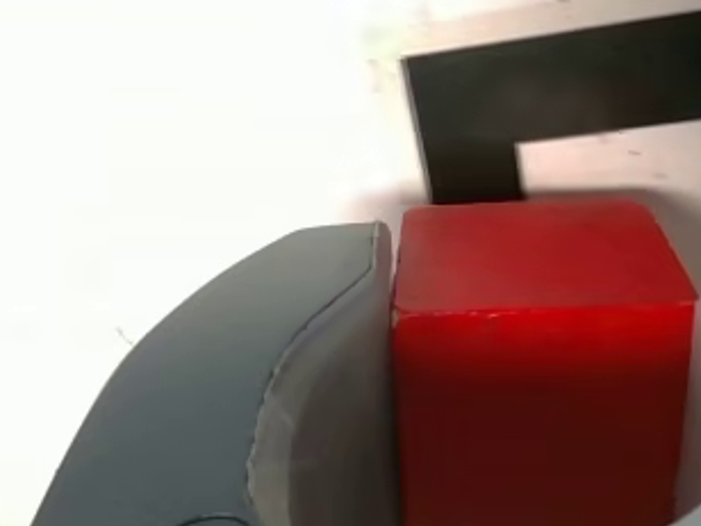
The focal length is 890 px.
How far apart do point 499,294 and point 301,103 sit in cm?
6.7

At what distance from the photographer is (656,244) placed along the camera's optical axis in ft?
0.413

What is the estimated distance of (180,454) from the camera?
8.3 centimetres

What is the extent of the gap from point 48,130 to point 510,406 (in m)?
0.113

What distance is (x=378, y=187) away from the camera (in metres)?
0.168

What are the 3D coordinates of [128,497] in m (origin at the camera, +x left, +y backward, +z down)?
(0.020, -0.079, 0.021)

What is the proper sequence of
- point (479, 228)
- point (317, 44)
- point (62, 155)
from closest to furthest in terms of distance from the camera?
point (479, 228)
point (317, 44)
point (62, 155)

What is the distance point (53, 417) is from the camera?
0.707ft

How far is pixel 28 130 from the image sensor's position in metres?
0.182

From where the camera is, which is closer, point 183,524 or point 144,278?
point 183,524

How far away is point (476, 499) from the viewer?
120mm

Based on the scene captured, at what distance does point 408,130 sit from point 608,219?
0.042 meters

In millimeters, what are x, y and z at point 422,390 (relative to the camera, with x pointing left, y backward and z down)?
(-9, -115, 17)

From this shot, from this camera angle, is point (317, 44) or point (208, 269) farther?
point (208, 269)

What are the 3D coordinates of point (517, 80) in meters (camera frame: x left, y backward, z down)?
(-0.029, -0.153, -0.031)

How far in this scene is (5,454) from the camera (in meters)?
0.226

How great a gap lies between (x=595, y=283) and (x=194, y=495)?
6.2 cm

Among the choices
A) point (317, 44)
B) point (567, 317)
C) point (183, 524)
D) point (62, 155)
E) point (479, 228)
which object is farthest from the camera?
point (62, 155)

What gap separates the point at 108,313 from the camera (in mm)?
197

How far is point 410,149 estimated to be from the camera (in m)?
0.163

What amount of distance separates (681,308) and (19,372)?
159 mm

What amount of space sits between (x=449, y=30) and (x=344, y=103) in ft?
0.076
